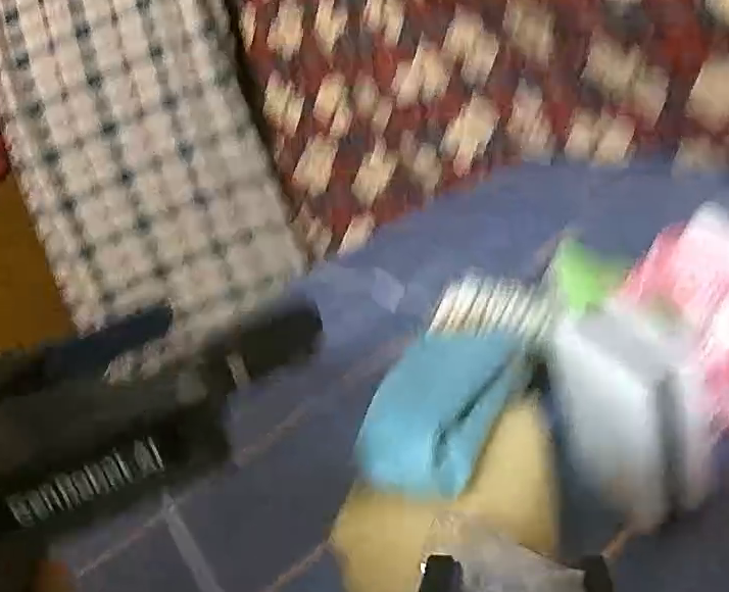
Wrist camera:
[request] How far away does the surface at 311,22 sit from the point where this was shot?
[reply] 807 millimetres
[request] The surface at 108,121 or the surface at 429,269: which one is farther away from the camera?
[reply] The surface at 108,121
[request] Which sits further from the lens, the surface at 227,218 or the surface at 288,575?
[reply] The surface at 227,218
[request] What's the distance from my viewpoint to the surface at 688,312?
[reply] 220 millimetres
